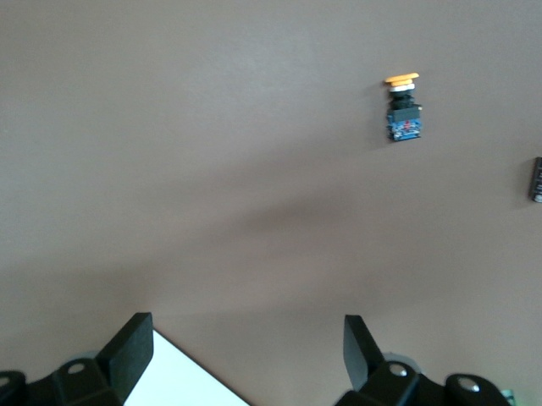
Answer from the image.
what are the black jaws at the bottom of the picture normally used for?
they're used for gripping and picking things up.
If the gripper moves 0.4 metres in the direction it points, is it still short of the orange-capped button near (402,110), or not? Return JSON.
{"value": false}
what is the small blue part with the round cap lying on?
it's lying on a plain greyish surface.
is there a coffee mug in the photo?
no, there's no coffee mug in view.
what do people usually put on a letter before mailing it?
a postage stamp
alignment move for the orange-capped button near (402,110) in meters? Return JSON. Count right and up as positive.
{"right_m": 0.175, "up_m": 0.148}
